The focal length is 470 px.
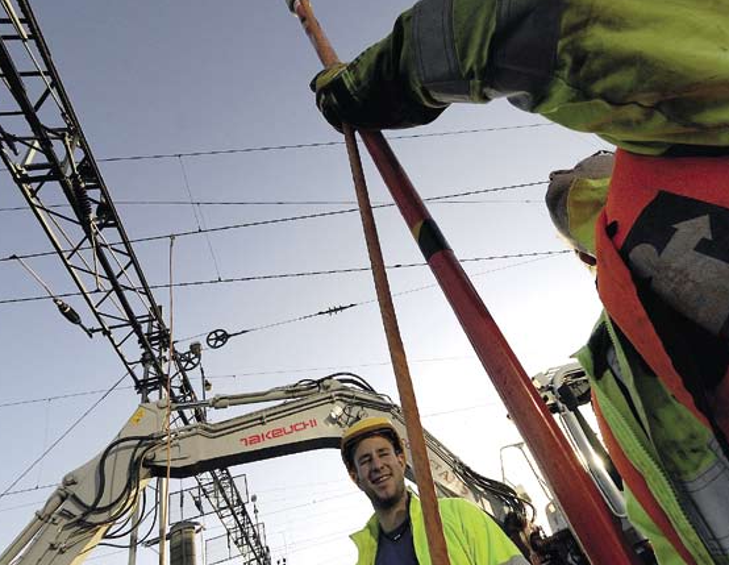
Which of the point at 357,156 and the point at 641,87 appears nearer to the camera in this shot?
the point at 641,87

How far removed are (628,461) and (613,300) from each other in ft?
1.60

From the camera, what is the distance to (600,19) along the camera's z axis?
72cm

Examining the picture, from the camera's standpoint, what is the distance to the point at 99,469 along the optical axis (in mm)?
6577

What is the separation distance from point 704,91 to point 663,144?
11cm

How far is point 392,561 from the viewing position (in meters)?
2.75

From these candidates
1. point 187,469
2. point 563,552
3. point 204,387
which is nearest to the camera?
point 563,552

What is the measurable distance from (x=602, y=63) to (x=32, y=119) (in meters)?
8.80

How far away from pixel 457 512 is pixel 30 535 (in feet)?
20.1

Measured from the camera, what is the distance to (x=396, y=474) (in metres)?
3.12

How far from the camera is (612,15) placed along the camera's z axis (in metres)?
0.71

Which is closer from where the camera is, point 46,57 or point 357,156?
point 357,156

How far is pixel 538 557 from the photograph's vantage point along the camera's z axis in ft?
19.5

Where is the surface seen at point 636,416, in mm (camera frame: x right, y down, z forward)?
(526, 257, 877)

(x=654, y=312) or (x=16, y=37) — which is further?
(x=16, y=37)

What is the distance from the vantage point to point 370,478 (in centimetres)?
313

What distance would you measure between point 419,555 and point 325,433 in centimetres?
409

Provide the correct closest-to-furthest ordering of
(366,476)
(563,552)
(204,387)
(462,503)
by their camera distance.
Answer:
(462,503) < (366,476) < (563,552) < (204,387)

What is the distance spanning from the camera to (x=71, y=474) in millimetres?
6581

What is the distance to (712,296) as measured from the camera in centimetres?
67

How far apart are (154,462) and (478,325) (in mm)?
6896

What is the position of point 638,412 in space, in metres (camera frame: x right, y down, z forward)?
(0.51, 0.24, 0.84)

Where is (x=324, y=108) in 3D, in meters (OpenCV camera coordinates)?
(-0.11, -0.49, 1.31)
